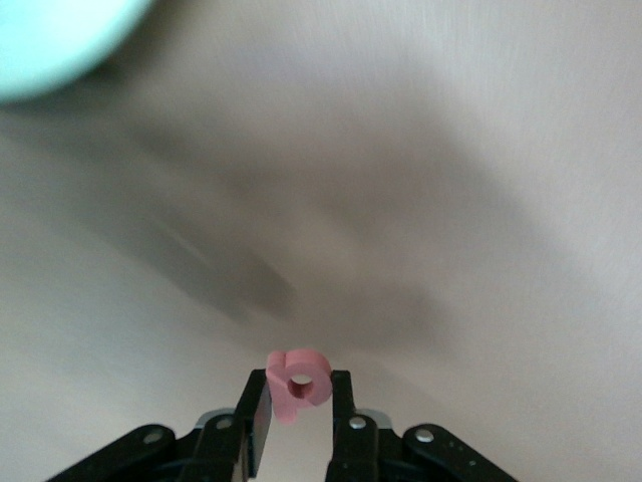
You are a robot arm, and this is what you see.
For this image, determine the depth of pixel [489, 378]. around 19.1cm
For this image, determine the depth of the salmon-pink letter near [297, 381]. around 16.4cm
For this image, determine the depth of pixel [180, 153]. around 16.0cm
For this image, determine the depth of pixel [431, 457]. around 9.9cm
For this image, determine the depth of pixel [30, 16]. around 13.3cm
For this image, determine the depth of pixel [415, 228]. around 16.3cm
